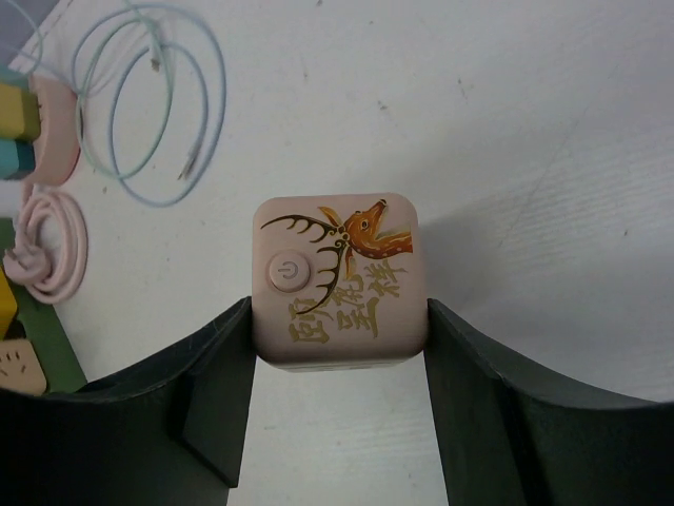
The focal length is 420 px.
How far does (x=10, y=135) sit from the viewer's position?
13.72 inches

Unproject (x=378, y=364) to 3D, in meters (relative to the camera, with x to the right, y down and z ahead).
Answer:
(0.011, 0.034, 0.134)

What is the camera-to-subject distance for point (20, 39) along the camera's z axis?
0.455 meters

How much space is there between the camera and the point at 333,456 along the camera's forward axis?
0.238m

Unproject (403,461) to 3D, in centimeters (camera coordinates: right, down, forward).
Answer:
(3.0, 10.5, 21.5)

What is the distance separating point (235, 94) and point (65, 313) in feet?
0.941

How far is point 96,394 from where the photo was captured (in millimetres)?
66

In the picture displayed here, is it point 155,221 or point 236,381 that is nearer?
point 236,381

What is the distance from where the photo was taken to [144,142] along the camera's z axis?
1.085ft

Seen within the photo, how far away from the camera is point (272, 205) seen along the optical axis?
0.134 meters

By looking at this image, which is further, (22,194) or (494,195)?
(22,194)

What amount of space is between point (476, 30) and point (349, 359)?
6.51 inches

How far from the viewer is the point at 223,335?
0.352 ft

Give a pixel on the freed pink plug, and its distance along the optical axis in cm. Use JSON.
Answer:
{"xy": [339, 279], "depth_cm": 12.8}

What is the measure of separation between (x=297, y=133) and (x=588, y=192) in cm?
15.9

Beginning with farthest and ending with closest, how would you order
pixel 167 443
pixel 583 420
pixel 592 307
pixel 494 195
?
pixel 494 195, pixel 592 307, pixel 167 443, pixel 583 420

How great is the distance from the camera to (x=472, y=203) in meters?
0.196

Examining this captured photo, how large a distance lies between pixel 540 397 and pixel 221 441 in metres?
0.077
